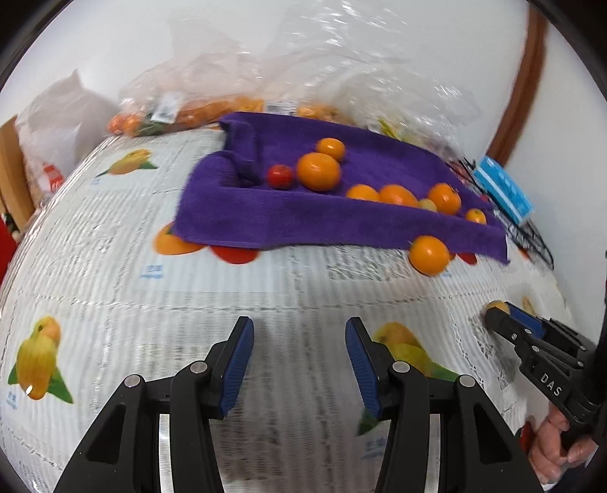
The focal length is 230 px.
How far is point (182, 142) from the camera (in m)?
0.253
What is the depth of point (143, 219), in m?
0.162
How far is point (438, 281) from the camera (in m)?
0.181
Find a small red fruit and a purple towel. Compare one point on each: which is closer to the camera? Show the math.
Small red fruit: pixel (281, 177), depth: about 19.7 cm
Purple towel: pixel (228, 206), depth: about 14.3 cm
Depths: 14.3 < 19.7
Closer to the camera: purple towel
